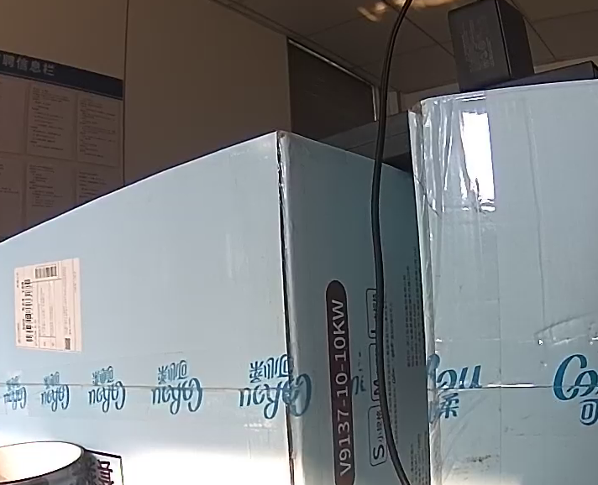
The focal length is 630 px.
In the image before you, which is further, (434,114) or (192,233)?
(192,233)

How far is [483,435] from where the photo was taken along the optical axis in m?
0.26

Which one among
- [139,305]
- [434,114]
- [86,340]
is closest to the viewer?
[434,114]

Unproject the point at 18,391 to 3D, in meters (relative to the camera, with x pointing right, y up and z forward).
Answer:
(-0.265, -0.130, 0.538)

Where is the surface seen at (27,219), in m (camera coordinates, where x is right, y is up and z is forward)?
(-0.982, 0.118, 2.145)

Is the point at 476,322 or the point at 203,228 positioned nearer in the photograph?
the point at 476,322

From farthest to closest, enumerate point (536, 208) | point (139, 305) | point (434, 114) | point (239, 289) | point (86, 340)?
1. point (86, 340)
2. point (139, 305)
3. point (239, 289)
4. point (434, 114)
5. point (536, 208)

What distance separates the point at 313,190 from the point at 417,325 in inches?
4.91

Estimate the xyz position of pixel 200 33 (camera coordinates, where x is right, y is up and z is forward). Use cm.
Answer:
(-48.5, 106.8, 301.5)

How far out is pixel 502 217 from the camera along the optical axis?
0.893 ft

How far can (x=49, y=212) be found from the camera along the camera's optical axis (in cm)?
222.4

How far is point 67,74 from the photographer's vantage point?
2365mm

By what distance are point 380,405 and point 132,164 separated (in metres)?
2.38

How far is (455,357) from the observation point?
27.3 centimetres

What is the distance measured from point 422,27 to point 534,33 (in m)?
0.69

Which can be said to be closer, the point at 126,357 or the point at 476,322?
the point at 476,322

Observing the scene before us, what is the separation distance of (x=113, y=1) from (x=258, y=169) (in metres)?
2.62

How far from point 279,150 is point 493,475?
0.20 meters

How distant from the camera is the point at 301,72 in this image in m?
3.68

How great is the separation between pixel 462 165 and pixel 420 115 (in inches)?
1.34

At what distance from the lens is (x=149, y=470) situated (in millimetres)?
395

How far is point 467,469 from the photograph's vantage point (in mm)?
264

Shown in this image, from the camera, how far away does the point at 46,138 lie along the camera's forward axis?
7.396 feet
